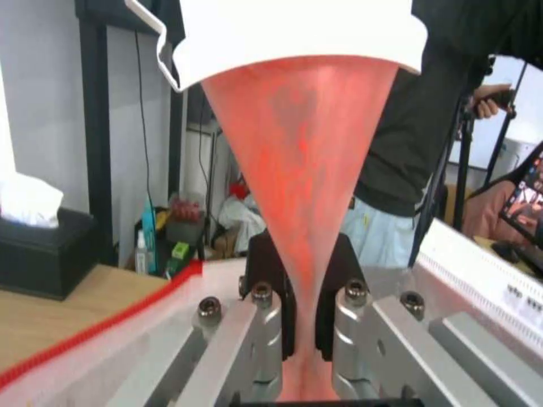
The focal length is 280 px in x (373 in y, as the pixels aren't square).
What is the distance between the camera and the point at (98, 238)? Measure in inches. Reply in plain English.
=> The point at (98, 238) sits 25.2 in from the camera.
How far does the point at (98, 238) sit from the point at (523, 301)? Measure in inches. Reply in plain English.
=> The point at (523, 301) and the point at (98, 238) are 29.0 in apart.
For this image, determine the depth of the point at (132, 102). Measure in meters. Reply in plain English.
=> The camera is separated from the point at (132, 102) by 0.965 m.
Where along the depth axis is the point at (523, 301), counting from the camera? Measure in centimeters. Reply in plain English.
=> In camera coordinates, the point at (523, 301) has a depth of 19.7 cm.
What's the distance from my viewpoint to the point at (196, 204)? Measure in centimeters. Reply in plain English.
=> The estimated depth of the point at (196, 204) from the camera is 122.5 cm.
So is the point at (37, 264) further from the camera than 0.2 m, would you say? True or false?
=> true
